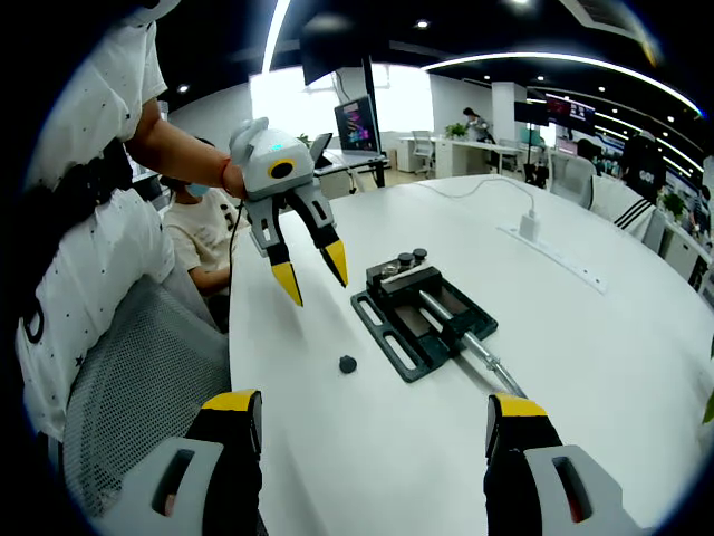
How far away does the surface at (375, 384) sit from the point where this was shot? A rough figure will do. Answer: 0.22 meters
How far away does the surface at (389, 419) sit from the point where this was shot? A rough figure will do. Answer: 0.19 meters
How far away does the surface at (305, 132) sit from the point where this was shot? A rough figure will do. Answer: 3.47 meters
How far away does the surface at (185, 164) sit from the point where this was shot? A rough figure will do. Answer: 0.23 meters
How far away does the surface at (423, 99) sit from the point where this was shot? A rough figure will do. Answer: 3.58 meters
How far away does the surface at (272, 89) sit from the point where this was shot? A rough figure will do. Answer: 2.79 meters
